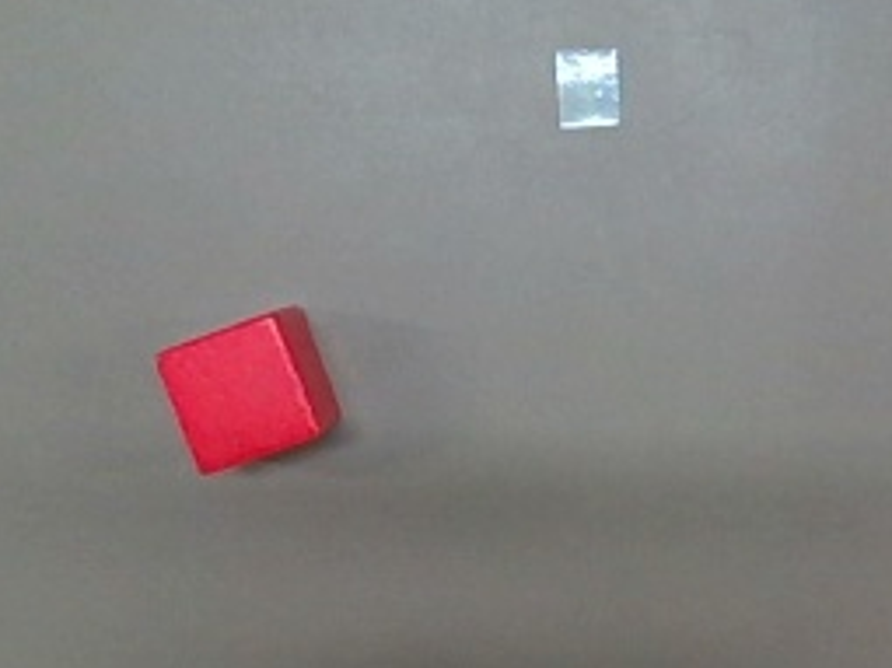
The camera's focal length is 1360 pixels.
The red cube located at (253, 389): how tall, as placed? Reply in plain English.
It stands 0.053 metres high.
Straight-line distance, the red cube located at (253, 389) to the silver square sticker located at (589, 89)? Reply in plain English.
The distance is about 0.177 metres.
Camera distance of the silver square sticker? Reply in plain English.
It's roughly 0.538 metres from the lens.
